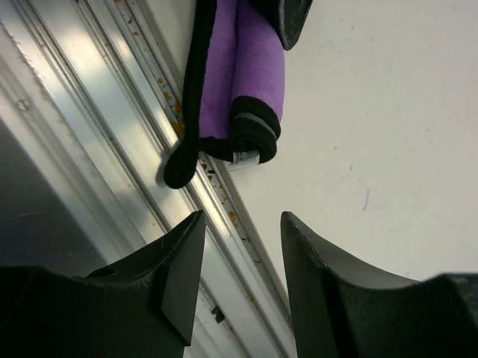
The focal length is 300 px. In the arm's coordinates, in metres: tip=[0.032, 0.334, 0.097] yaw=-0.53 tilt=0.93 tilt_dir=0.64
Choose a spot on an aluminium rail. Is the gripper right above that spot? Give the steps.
Aluminium rail: at (112, 127)
Going straight down, the gripper lands at: (190, 202)
Offset right in the image ≈ -0.056 m
Offset up in the image ≈ 0.053 m
Image right, in the arm's axes = (cos(yaw), sin(yaw)) = (cos(-0.53), sin(-0.53)) = (0.863, -0.506)
Image up, in the arm's axes = (-sin(yaw), cos(yaw)) = (0.506, 0.863)
Move = offset right × image right + offset up × image up = -0.056 × (0.863, -0.506) + 0.053 × (0.506, 0.863) = (-0.022, 0.074) m
Target = tip + move = (0.032, 0.334) + (-0.022, 0.074) = (0.010, 0.408) m
Length of the move = √((-0.022)² + 0.074²) = 0.077 m
Lined up (within 0.02 m)? 0.077 ≥ 0.02, so no
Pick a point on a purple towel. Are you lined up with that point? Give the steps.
Purple towel: at (246, 74)
Going straight down, the gripper lands at: (190, 202)
Offset right in the image ≈ 0.025 m
Offset up in the image ≈ 0.089 m
Image right, in the arm's axes = (cos(yaw), sin(yaw)) = (cos(-0.53), sin(-0.53)) = (0.863, -0.506)
Image up, in the arm's axes = (-sin(yaw), cos(yaw)) = (0.506, 0.863)
Move = offset right × image right + offset up × image up = 0.025 × (0.863, -0.506) + 0.089 × (0.506, 0.863) = (0.067, 0.064) m
Target = tip + move = (0.032, 0.334) + (0.067, 0.064) = (0.099, 0.398) m
Length of the move = √(0.067² + 0.064²) = 0.093 m
Lined up (within 0.02 m)? 0.093 ≥ 0.02, so no
